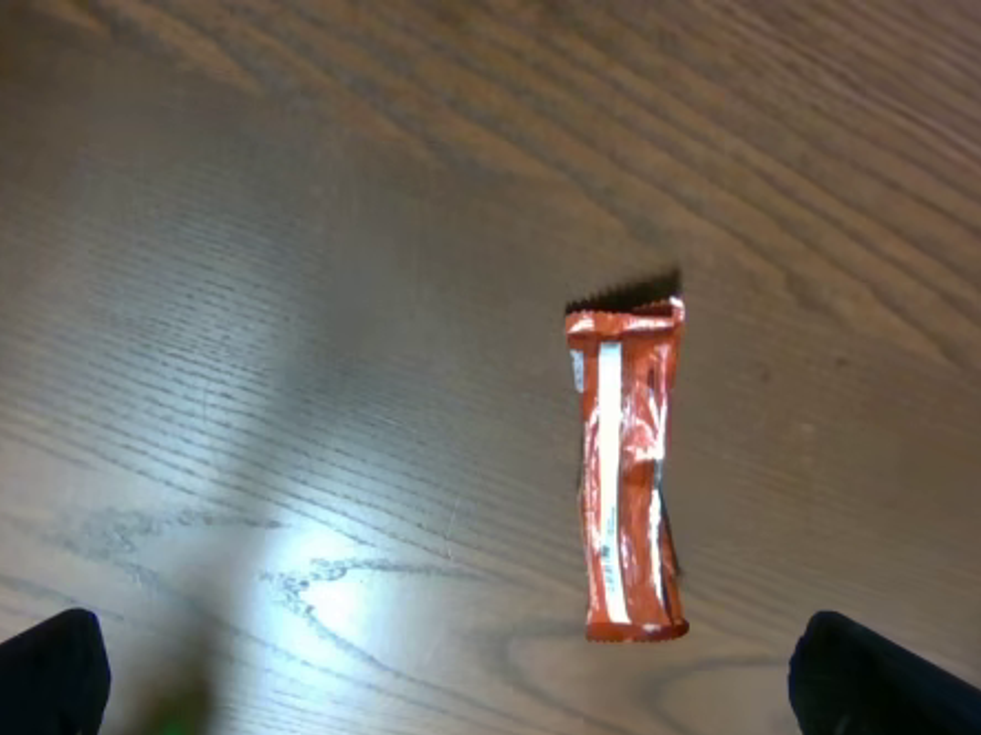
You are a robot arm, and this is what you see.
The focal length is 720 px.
In order to align with the orange packet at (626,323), should the arm translate left or right? Tell me briefly.
Answer: Confirmed: right.
Would a 100 millimeters advance of the TCP along its approach vector fall short of the orange packet? Write 1 for yes and 0 for no.
Answer: 1
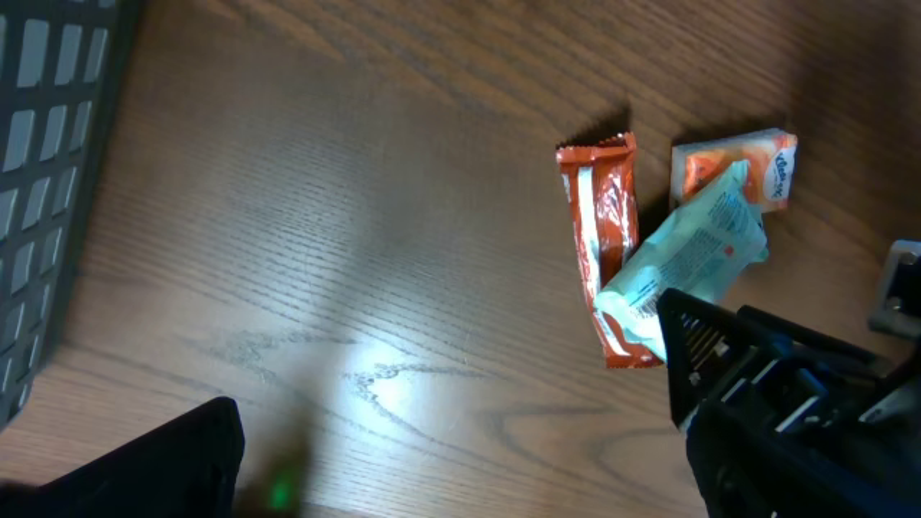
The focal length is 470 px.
In order to align with the packet at (692,258), should the arm translate left or right? Tell me briefly.
Answer: Confirmed: right.
Would a 400 millimeters advance of the TCP along its approach vector fall short of the packet at (692,258)? Write 1 for yes and 0 for no.
Answer: 0
